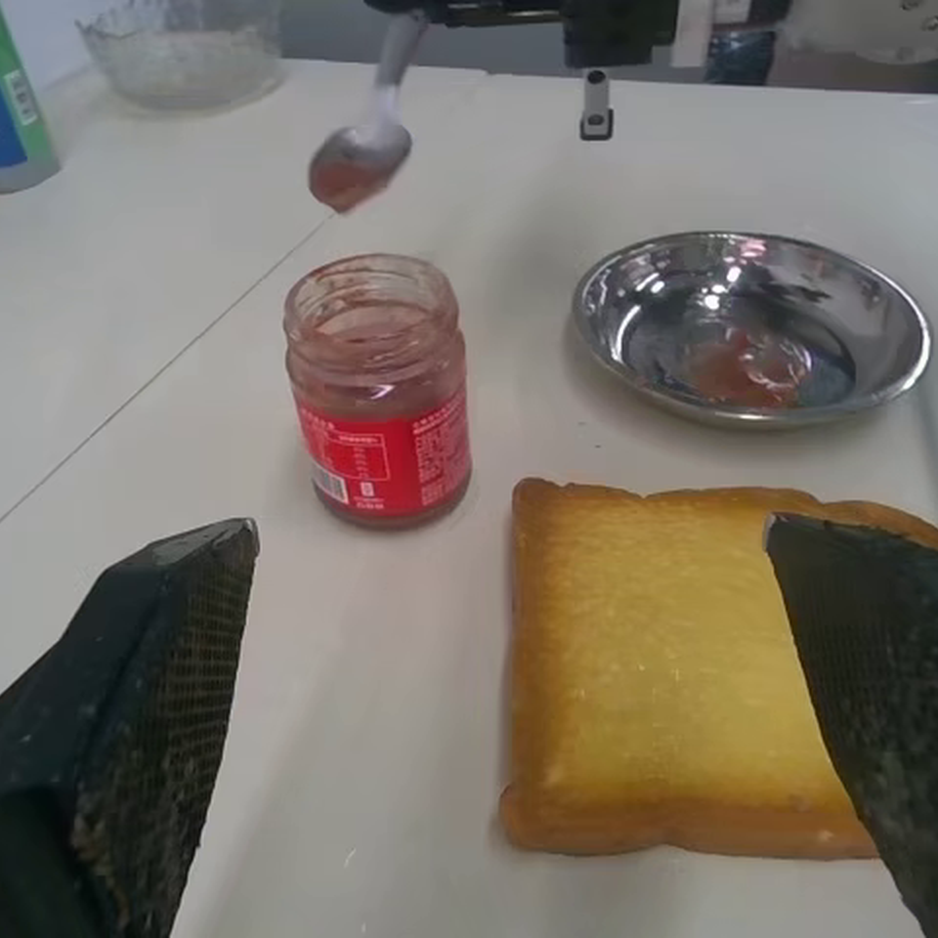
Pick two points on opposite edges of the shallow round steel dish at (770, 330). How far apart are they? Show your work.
Physical size ≈ 13.3 cm
Endpoints: (579, 330), (927, 330)
Apparent size = 927 − 579 = 348 px
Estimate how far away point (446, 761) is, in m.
0.208
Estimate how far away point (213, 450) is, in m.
0.307
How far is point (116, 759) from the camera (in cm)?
6.0
